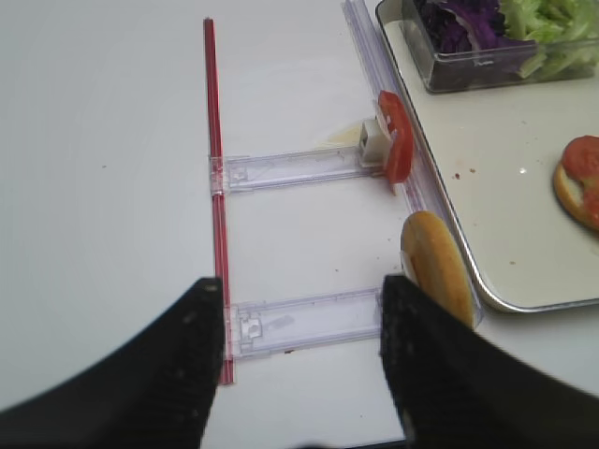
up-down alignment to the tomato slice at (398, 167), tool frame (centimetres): down by 3.4
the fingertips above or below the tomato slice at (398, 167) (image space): below
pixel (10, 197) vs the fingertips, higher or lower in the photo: higher
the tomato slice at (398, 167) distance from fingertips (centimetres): 25.3
